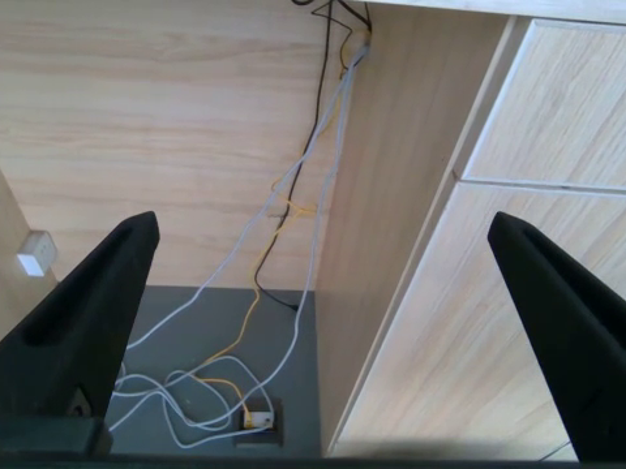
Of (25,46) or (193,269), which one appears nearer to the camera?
(25,46)

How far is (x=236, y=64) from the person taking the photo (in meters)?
0.792

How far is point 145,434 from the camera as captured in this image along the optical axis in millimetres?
978

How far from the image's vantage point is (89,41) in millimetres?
760

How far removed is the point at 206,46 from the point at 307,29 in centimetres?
17.7

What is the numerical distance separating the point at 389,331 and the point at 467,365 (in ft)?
0.435

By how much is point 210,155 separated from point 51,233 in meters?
0.491

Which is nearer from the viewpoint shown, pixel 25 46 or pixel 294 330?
pixel 25 46

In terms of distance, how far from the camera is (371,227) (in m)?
0.624

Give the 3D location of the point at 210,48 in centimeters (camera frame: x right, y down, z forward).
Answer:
(-17.9, -32.4, 77.3)

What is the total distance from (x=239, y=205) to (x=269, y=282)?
286 millimetres

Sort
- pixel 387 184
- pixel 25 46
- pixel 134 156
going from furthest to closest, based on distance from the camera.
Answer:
pixel 134 156, pixel 25 46, pixel 387 184

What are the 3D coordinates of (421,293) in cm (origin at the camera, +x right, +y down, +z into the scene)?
(10.9, 6.1, 44.8)

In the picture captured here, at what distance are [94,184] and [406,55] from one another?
761 mm

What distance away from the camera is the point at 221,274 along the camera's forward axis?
119.7 cm

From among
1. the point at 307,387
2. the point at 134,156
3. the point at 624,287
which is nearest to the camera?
the point at 624,287

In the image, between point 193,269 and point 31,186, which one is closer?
point 31,186

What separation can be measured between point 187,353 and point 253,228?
1.181ft

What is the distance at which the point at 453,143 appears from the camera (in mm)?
357

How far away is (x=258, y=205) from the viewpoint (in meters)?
1.022

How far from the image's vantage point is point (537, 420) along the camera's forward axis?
68.3 centimetres

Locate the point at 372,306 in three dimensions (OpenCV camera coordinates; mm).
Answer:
(79, 98, 591)

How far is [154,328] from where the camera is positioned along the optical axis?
3.722 ft
